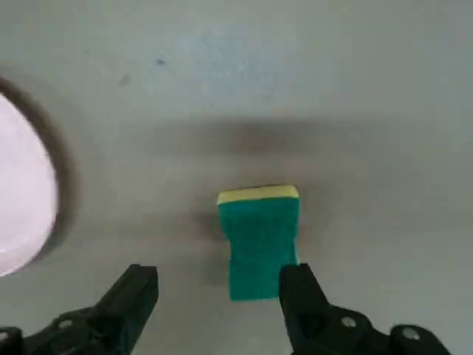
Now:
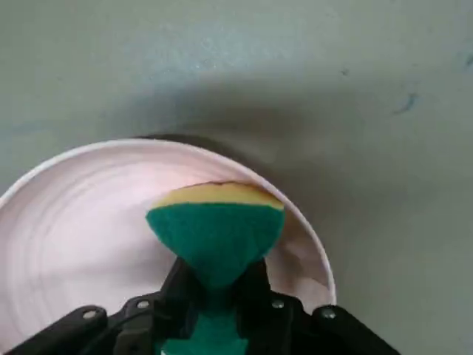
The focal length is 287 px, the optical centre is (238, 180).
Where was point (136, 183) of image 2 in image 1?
out of view
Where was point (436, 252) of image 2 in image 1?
[147, 184]
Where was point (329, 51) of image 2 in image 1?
[77, 39]
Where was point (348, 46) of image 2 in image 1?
[88, 39]
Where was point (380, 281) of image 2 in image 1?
[113, 197]
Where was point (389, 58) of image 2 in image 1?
[112, 51]
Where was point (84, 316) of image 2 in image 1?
on the gripper
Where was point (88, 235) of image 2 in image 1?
out of view
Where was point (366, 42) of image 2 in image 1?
[99, 39]
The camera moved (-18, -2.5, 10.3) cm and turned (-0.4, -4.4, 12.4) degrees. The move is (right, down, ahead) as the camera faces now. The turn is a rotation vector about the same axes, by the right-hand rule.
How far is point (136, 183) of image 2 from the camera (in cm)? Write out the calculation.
Match in image 1: out of view, so can't triangulate
Estimated depth ≈ 15.7 cm
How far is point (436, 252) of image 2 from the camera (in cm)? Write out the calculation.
Match in image 1: (147, 184)
Lens distortion: small
With the camera's turn undone = (147, 184) rotated by (0.4, 4.4, -12.4) degrees = (173, 199)
Parallax in x = 173 − 436 = -263 px
Pixels from centre = 173 − 238 = -65 px
Depth = (focal length × move right − pixels from centre × move ahead) / parallax = (287 × (-18) − (-65) × 10.3) / (-263) = (-5166 − (-669.5)) / (-263) = -4496.5 / (-263) = 17.1 cm
